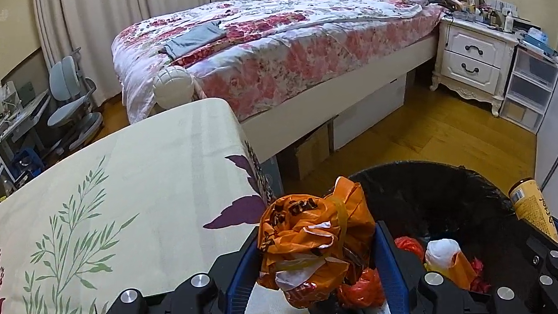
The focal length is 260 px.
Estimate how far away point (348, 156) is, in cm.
116.9
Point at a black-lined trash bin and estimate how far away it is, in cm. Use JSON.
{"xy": [440, 188], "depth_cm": 30.6}
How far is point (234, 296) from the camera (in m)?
0.070
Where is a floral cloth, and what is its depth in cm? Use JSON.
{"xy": [106, 188], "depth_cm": 20.2}
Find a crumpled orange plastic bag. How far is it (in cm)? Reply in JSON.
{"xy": [311, 237], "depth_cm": 9.0}
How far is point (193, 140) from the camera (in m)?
0.252
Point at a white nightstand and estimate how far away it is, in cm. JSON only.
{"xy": [474, 58], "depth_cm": 128.3}
